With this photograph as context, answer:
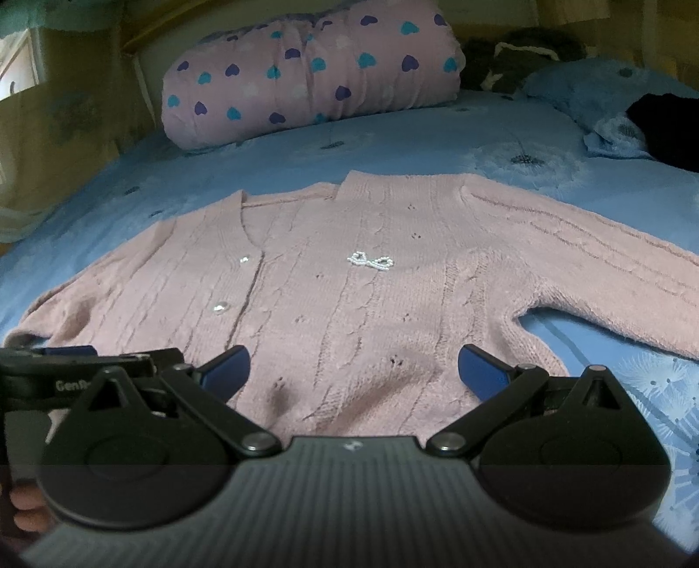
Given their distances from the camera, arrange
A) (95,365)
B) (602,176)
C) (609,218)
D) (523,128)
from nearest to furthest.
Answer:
(95,365) → (609,218) → (602,176) → (523,128)

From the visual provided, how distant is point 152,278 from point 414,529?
1.154 feet

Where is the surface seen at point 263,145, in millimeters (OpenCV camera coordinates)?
(-226, -311, 736)

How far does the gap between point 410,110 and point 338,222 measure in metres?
0.591

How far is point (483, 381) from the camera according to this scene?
10.5 centimetres

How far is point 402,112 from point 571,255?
680mm

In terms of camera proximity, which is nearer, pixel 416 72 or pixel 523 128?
pixel 523 128

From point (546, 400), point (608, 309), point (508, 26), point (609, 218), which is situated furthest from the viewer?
point (508, 26)

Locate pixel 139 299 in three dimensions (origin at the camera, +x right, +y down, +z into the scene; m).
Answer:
(-0.219, 0.028, 0.277)

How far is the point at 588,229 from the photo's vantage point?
0.216 metres

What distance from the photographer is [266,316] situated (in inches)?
8.56

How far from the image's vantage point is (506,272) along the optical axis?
0.595 feet

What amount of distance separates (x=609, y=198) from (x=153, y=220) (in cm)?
64.2

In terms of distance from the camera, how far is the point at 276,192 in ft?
1.439

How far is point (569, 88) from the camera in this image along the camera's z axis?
55.9cm

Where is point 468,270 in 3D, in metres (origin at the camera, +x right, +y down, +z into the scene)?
(0.075, -0.001, 0.204)

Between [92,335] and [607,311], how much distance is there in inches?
16.76

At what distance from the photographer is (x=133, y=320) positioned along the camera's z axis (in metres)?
0.248

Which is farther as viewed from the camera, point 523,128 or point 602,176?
point 523,128

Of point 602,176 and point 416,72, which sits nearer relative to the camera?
point 602,176

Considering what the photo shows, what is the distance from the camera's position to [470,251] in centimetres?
21.8

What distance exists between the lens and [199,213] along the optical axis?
405 millimetres

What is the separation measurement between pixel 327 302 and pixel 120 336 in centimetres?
19.7
